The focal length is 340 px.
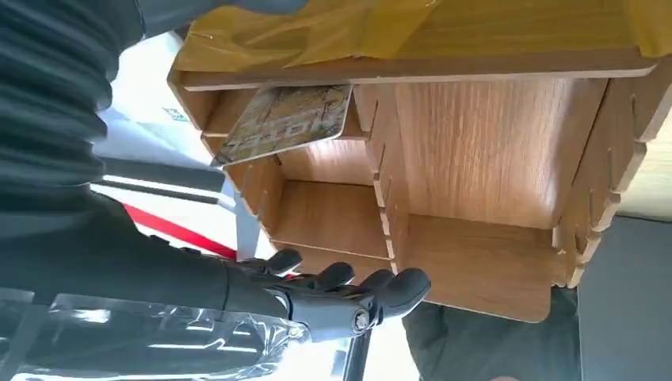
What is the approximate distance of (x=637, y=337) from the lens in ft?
0.992

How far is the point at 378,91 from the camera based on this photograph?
17.0cm

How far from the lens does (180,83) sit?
0.575ft

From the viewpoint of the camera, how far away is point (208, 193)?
3383 millimetres

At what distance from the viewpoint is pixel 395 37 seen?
138mm

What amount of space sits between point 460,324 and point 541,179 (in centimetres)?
74.8

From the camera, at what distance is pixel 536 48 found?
117 millimetres

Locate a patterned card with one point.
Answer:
[286,121]

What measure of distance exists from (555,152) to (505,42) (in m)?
0.095

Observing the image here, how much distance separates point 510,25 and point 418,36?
3.3 centimetres

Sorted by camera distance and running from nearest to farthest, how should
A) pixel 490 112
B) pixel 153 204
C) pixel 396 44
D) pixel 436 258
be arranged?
pixel 396 44 → pixel 490 112 → pixel 436 258 → pixel 153 204

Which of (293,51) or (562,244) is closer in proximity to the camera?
(293,51)

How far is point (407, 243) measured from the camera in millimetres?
258

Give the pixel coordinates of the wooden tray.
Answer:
(475, 167)

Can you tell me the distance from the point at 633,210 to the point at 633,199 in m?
0.028

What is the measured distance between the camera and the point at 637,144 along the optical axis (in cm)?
12.0

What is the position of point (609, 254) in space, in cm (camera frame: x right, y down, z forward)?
(27.5, 6.2, 34.2)

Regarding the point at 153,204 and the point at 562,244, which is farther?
the point at 153,204

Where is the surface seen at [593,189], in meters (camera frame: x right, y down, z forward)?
(0.121, -0.002, 0.160)
